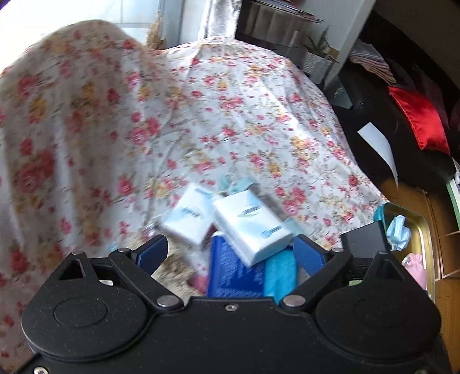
Q: Looking at the tissue pack at (256, 234), how wide is it, in centimetres? Roughly is fine.
A: 5 centimeters
Q: The tissue pack at (256, 234) — how long is it, in centimetres? Roughly is fine.
A: 7 centimeters
Q: Distance from camera: which is greater, the floral cloth at (109, 125) or the tissue pack at (256, 234)?
A: The floral cloth
